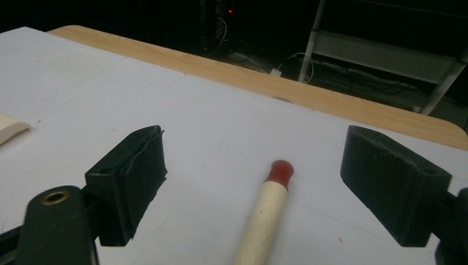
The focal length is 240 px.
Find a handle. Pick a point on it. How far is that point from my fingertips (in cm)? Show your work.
Where the fingertips would meet: pixel (252, 150), depth ≈ 11.2 cm
Handle: pixel (263, 218), depth ≈ 18.0 cm
Forward = object depth − fingertip depth = 18.0 − 11.2 = 6.8 cm
Right of the fingertips ≈ 1.4 cm
Down from the fingertips ≈ 5.6 cm
Straight-line distance = √(forward² + right² + down²) = √(6.8² + 1.4² + 5.6²) = 8.9 cm
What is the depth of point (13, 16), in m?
0.95
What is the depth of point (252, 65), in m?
1.75
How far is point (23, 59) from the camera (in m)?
0.39
